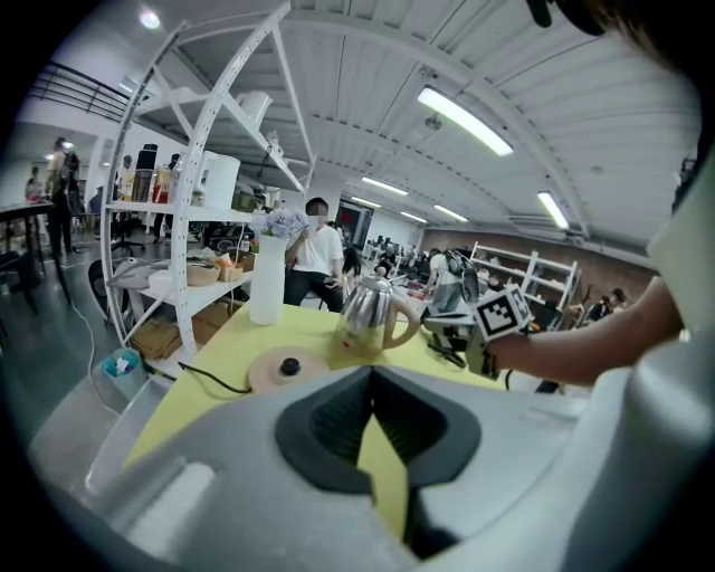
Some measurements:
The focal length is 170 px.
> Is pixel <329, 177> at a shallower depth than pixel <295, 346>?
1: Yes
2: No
2
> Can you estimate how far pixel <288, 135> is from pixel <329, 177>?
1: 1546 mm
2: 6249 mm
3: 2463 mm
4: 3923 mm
4
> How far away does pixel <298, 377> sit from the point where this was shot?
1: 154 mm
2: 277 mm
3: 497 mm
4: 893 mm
2
